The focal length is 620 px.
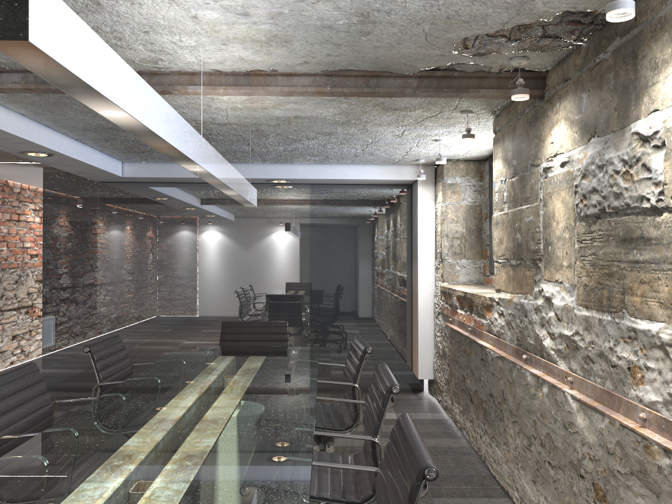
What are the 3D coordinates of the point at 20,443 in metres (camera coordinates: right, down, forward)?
(-1.22, 0.74, 2.41)

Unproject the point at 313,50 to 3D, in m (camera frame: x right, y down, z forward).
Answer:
(-0.09, -0.83, 2.55)

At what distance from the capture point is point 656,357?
1.88m

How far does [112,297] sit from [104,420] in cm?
405

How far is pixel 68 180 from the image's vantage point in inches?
238

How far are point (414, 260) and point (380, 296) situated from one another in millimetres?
501

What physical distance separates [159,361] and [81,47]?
257cm

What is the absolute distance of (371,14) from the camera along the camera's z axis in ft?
7.13

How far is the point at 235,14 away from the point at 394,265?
4.10m

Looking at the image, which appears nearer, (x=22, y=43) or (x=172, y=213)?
(x=22, y=43)

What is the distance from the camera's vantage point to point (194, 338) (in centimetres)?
605

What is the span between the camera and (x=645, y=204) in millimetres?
1930

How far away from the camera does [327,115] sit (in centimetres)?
373

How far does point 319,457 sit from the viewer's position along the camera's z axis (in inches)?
105

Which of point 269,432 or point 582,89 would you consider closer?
point 269,432

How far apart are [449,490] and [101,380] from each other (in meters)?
1.98

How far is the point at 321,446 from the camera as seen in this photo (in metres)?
3.24

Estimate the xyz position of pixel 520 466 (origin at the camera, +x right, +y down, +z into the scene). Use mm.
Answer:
(939, 1091, 3177)

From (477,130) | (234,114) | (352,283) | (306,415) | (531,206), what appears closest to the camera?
(306,415)

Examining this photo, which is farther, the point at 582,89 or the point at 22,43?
the point at 582,89

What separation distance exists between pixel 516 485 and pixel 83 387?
14.4ft

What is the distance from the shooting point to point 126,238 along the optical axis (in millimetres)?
6048

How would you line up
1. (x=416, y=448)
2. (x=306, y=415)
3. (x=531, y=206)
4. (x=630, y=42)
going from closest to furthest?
(x=416, y=448) → (x=630, y=42) → (x=306, y=415) → (x=531, y=206)
